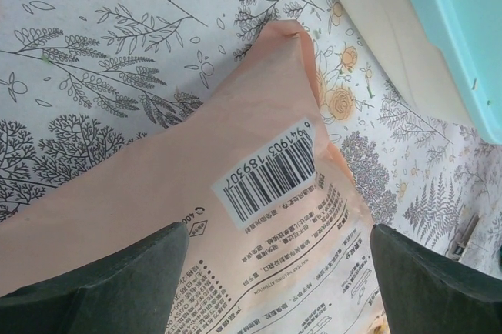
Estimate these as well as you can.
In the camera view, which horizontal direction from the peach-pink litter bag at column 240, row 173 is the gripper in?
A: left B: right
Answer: B
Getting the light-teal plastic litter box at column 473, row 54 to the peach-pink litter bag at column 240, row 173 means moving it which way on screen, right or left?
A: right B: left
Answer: B
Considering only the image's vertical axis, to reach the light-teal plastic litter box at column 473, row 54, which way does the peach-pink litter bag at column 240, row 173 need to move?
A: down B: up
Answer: B
